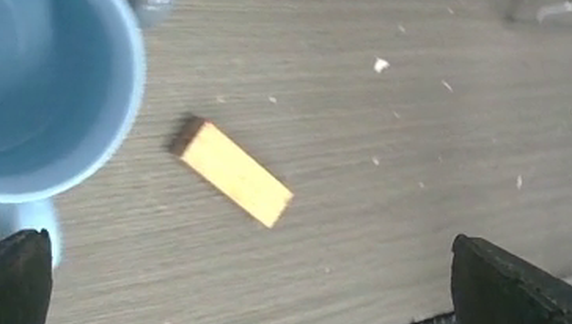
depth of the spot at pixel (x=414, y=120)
approx. 461 millimeters
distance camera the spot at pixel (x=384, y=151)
approx. 452 millimeters
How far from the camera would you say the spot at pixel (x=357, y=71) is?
approx. 423 millimeters
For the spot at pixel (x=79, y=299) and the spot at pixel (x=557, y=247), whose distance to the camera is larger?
the spot at pixel (x=557, y=247)
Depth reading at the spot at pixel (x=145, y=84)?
approx. 344 millimeters
